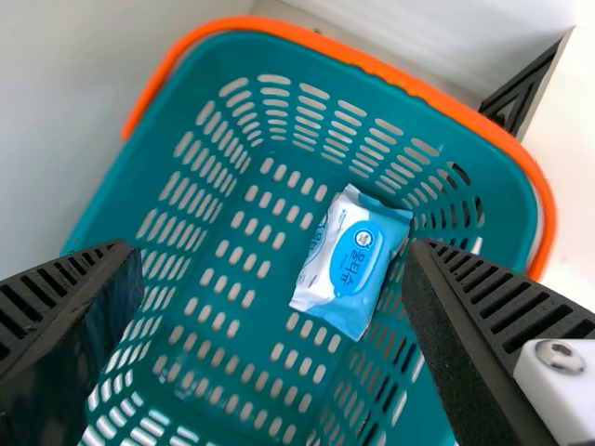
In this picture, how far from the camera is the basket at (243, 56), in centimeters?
26 cm

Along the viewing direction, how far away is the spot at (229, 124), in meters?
0.32 m

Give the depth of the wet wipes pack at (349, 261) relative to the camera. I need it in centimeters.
37 cm

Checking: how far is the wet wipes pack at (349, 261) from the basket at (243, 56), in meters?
0.21 m

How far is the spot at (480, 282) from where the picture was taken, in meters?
0.09 m

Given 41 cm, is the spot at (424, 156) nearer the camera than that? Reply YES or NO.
YES

